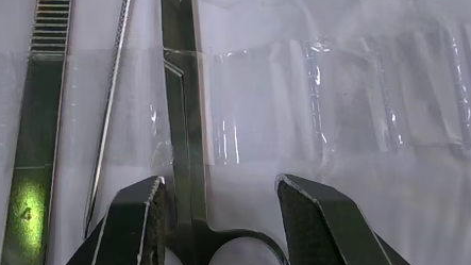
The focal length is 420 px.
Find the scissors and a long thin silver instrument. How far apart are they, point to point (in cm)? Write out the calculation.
Scissors: pixel (194, 241), depth ~ 10.7 cm
Long thin silver instrument: pixel (28, 217), depth ~ 10.8 cm
Gap in the image plane ~ 4.3 cm
Depth gap = 10.8 - 10.7 = 0.1 cm
Total distance = sqrt(gap in the image plane**2 + depth gap**2) = sqrt(4.3**2 + 0.1**2) = 4.3 cm
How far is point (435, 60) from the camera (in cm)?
12.6
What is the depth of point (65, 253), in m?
0.109
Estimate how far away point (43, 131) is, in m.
0.116
